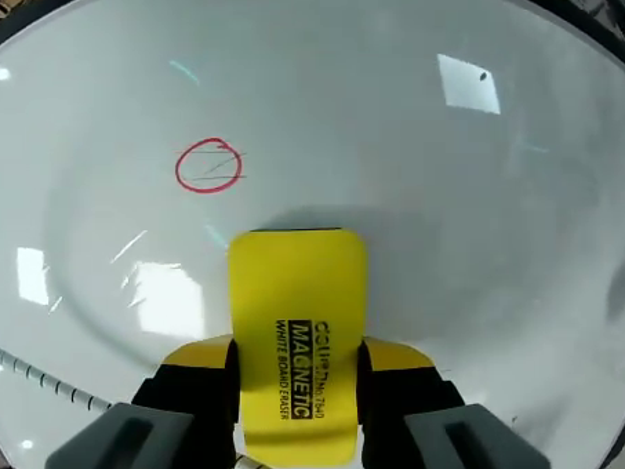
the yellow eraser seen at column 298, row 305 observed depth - 9.6 cm
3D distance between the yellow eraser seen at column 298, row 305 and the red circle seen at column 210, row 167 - 7.5 cm
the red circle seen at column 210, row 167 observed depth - 12.5 cm
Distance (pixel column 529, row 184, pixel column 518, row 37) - 10.6 cm
